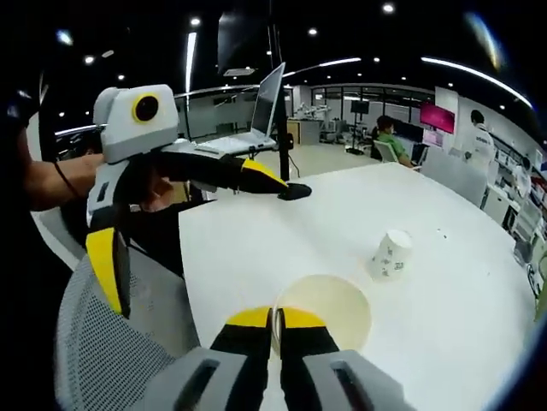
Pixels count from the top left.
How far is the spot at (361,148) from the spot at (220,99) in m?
4.44 m
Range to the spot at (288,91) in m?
4.65 m
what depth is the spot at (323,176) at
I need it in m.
0.67 m
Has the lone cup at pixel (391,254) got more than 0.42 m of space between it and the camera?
nope
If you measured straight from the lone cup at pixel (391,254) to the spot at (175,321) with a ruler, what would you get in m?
0.35 m
